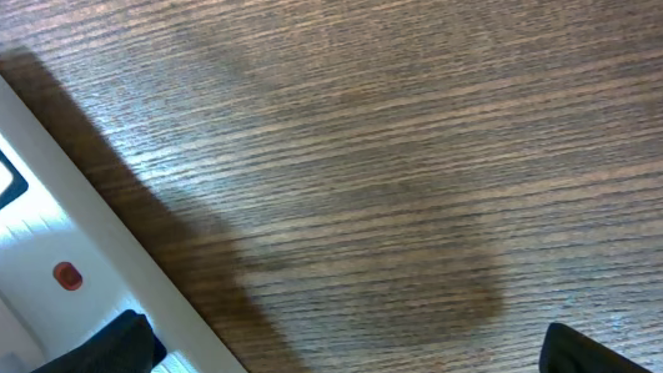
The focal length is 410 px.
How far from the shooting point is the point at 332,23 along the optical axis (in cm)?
11.3

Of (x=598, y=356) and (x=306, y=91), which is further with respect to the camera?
(x=306, y=91)

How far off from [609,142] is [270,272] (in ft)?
0.329

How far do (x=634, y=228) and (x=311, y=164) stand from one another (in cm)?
9.0

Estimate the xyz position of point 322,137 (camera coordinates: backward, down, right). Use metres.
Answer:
(-0.114, -0.014, -0.002)

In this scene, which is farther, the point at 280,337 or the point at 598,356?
the point at 280,337

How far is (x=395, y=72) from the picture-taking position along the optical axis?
11.2 centimetres

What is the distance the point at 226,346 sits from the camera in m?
0.120

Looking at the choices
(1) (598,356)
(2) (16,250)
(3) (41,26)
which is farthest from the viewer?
(3) (41,26)

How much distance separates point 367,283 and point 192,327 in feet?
0.160

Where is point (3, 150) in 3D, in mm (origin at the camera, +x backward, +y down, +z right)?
(-103, -9, -81)

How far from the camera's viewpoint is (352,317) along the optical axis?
0.115 metres

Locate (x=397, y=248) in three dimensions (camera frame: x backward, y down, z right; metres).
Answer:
(-0.113, 0.018, 0.019)

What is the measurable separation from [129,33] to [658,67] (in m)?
0.146

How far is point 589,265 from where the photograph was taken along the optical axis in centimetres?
10.7

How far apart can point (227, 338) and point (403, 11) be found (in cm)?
10.6

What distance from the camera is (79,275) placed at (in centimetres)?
10.1

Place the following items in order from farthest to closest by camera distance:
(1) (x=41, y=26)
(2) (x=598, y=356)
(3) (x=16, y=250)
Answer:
1. (1) (x=41, y=26)
2. (3) (x=16, y=250)
3. (2) (x=598, y=356)

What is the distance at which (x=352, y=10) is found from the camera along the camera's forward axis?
0.112m

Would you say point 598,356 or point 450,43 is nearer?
point 598,356

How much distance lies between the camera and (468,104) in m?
0.110

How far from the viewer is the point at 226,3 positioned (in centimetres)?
11.6

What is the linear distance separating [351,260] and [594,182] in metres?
0.070
